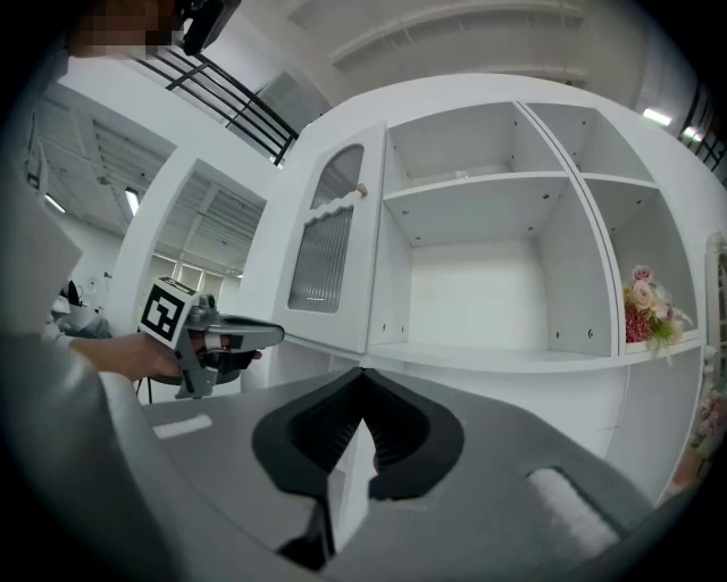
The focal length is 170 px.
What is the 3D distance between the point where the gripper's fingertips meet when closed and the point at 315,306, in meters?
0.275

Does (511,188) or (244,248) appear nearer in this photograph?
(511,188)

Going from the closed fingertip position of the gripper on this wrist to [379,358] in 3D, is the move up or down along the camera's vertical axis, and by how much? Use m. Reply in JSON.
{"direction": "down", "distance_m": 0.079}

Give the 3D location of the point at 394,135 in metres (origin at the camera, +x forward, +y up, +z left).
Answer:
(0.432, 0.483, -0.096)

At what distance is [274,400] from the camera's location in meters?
0.057

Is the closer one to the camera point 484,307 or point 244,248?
point 484,307

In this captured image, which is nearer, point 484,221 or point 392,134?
point 484,221

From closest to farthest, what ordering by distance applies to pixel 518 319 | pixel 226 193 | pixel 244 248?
pixel 518 319, pixel 226 193, pixel 244 248

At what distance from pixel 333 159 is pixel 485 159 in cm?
52.3

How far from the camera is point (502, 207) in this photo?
0.956 ft

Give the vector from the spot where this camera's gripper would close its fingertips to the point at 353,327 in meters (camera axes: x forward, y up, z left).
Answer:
(0.180, -0.012, 0.010)

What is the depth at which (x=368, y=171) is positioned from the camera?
0.361 metres

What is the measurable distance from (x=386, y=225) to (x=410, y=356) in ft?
0.878

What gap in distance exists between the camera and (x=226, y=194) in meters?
1.404

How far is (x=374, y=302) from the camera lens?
0.986ft

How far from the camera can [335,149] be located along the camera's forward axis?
0.486 metres

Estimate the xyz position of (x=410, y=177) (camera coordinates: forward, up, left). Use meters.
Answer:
(0.582, 0.428, -0.178)

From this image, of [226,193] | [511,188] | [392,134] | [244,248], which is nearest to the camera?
[511,188]

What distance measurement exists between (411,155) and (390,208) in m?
0.322

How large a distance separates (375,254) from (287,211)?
1.034 meters

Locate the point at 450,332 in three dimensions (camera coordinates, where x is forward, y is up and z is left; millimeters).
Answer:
(426, -115, -231)

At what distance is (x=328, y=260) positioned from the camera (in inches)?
14.75

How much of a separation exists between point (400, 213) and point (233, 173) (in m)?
1.621

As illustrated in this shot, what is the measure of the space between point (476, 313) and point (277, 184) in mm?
1828

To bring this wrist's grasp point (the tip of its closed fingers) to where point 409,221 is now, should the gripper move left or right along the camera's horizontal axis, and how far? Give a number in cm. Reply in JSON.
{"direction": "right", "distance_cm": 12.0}

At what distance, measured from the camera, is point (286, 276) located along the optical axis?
44.1 cm

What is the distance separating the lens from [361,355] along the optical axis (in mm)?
286
